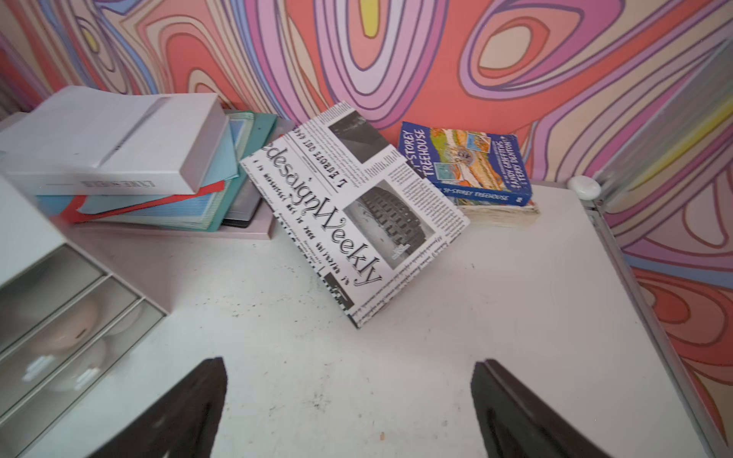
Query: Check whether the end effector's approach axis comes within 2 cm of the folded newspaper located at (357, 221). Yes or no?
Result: No
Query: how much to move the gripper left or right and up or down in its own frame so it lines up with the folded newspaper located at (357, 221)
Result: Right 0.1 cm and down 5.0 cm
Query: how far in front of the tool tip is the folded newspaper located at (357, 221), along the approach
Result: 23.0 cm
